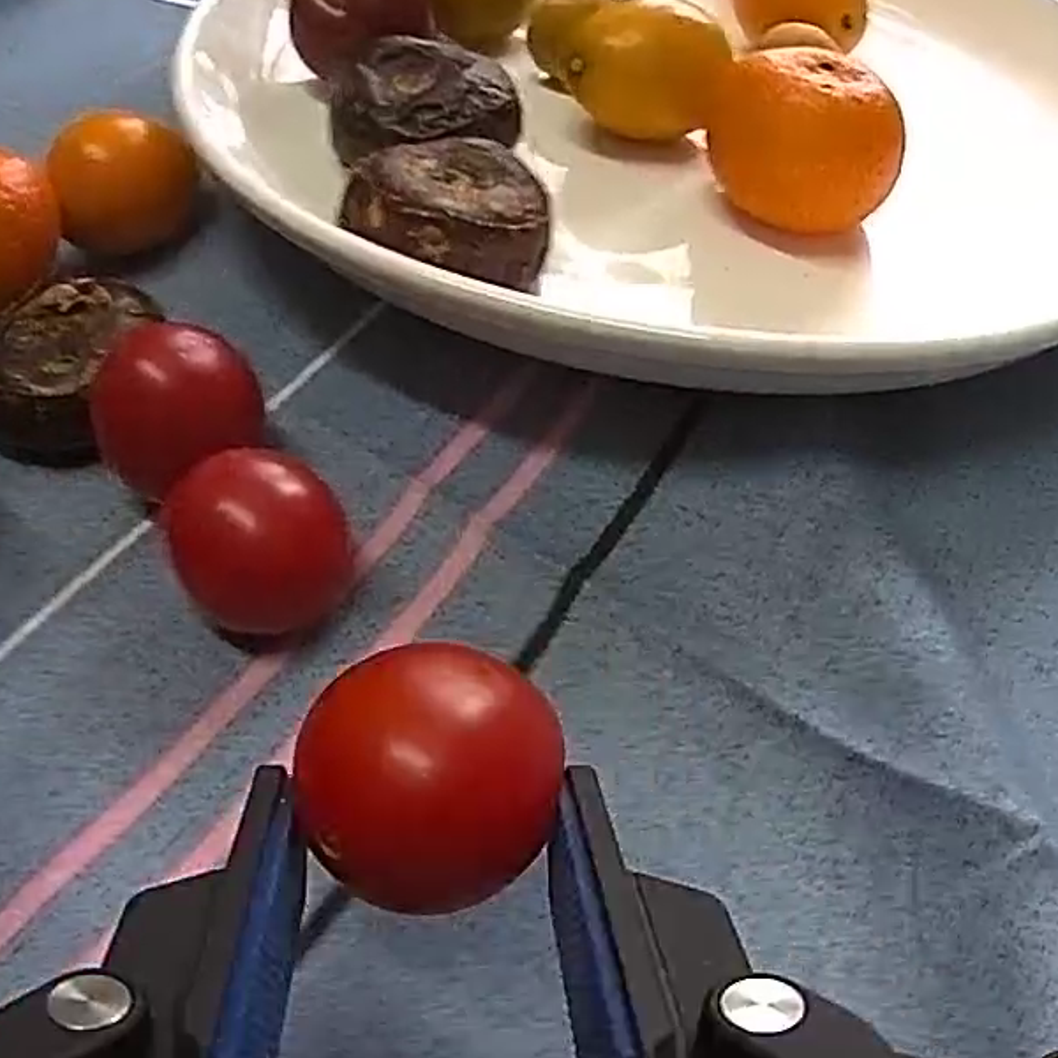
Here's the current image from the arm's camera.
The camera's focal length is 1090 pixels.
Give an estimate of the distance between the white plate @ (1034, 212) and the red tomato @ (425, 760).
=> around 21.4 centimeters
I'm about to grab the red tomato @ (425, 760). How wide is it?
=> around 2.9 centimeters
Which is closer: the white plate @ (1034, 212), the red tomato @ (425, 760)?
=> the red tomato
